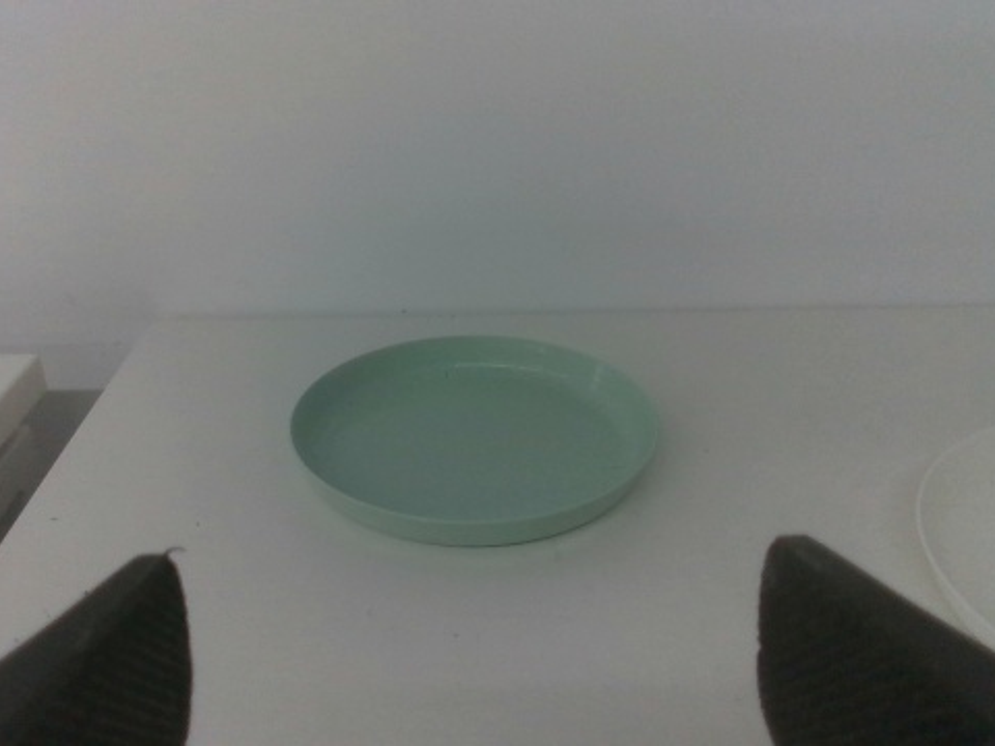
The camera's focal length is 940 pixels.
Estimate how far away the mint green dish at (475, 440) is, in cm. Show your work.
Actual size ≈ 17.8 cm
Opposite edges: (293, 441), (656, 441)
Apparent size = 656 − 293 = 363 px
Depth = focal length × actual size / apparent size = 940 × 17.8 / 363 = 46.1 cm
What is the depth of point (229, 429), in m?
0.502
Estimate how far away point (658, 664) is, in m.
0.344
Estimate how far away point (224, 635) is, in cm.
36.2
